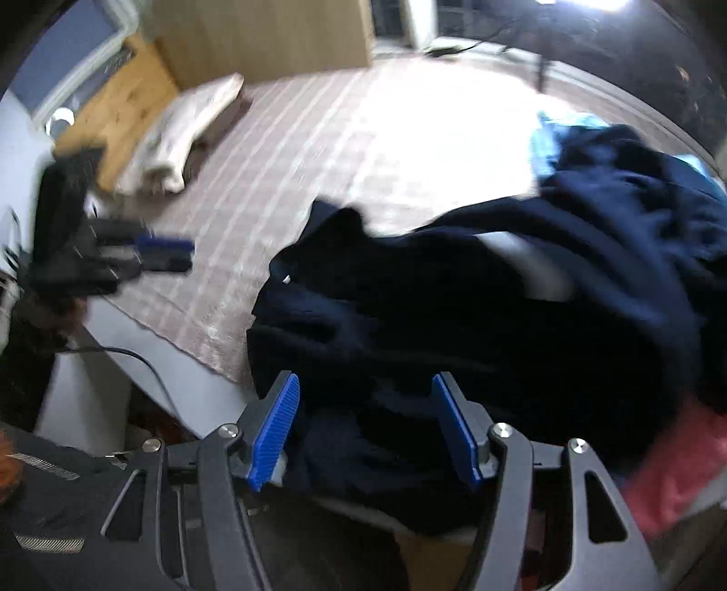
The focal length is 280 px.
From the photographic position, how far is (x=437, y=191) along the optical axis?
27.2 centimetres

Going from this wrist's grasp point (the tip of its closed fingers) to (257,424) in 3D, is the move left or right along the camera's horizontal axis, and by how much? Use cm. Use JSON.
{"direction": "left", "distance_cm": 3.5}

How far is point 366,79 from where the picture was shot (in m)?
0.381

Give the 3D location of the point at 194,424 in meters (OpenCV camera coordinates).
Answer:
(-0.175, 0.125, 0.230)

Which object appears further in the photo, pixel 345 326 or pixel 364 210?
pixel 364 210

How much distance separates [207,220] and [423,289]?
1.002ft

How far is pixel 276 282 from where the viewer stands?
0.700ft

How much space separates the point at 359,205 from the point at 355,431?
217 mm

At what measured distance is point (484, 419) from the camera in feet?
0.259

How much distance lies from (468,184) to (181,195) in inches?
16.32

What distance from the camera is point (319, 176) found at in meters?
0.305

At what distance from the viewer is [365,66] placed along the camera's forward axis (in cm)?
39.4

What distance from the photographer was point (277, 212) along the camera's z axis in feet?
0.971

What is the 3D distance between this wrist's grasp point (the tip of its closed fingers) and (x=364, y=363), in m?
0.032

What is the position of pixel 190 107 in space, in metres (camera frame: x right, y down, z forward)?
(-0.305, -0.344, 0.330)

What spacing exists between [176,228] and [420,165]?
0.338m

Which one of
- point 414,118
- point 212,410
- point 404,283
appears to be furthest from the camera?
point 414,118

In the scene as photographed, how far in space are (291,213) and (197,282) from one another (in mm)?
137

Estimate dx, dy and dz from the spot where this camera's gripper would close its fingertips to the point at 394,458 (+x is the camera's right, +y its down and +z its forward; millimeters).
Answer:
(18, 61, 27)

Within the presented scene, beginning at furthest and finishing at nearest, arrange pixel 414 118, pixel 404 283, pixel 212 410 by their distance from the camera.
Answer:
pixel 414 118, pixel 212 410, pixel 404 283

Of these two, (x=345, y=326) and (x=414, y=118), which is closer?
(x=345, y=326)

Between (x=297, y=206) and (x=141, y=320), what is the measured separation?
0.258 meters

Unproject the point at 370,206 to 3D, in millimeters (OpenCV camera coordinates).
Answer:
(7, -100, 278)

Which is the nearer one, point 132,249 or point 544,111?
point 132,249

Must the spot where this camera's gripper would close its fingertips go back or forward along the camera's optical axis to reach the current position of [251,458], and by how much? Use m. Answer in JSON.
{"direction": "back", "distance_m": 0.065}

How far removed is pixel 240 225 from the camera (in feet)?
0.987

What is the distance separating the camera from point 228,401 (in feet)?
0.764
